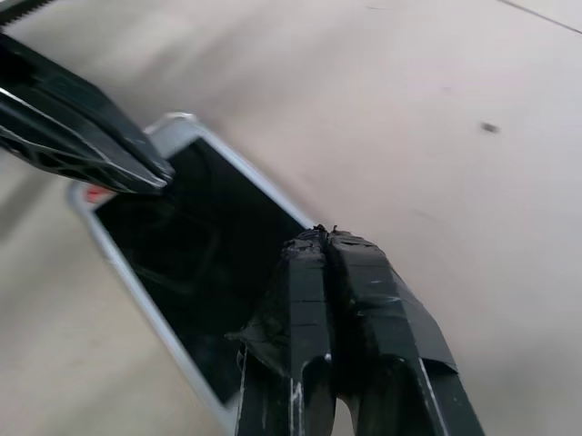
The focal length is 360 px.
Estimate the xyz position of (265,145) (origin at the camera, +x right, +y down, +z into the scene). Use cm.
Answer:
(-0.8, -2.8, 13.7)

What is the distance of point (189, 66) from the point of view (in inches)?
6.47

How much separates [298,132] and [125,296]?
0.281 feet

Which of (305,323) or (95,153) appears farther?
(95,153)

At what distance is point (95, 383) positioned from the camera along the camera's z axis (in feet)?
0.35

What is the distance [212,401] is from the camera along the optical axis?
0.10 meters

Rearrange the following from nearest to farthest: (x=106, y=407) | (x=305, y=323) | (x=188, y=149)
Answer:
(x=305, y=323) → (x=106, y=407) → (x=188, y=149)

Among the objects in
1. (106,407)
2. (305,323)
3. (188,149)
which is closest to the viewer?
(305,323)

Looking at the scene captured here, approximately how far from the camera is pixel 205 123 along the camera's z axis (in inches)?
5.69

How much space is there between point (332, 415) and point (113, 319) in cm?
8.4

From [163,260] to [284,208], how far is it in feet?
0.15

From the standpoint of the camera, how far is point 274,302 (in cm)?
6.6

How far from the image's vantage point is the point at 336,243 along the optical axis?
80 millimetres

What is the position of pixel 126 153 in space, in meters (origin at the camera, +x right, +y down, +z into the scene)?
(-0.054, -0.022, 0.122)

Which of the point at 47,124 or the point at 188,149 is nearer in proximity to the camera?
the point at 47,124

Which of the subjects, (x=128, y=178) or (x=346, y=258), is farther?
(x=128, y=178)

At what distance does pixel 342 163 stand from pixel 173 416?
0.10 metres

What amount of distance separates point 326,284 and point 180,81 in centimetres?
12.9

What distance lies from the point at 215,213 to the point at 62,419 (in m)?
0.08

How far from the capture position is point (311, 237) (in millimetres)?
87

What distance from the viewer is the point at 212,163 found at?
0.454 ft

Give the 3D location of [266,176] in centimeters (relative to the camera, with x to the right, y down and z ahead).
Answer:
(-0.7, -1.5, 13.0)

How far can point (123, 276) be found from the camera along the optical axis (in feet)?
0.39
